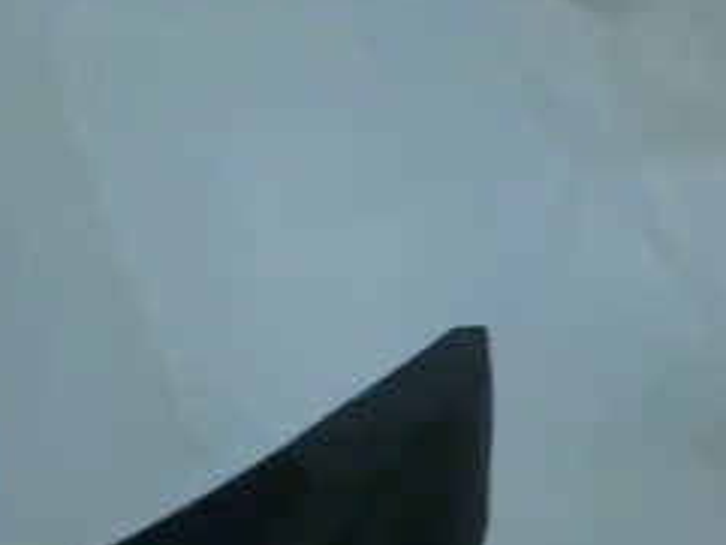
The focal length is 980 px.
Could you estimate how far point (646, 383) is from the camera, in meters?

0.197

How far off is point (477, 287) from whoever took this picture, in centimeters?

20.7

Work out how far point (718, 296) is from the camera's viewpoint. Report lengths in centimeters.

18.4

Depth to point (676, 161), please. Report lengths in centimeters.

17.8

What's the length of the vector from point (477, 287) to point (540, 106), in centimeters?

4.2

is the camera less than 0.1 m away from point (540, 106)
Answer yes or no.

no

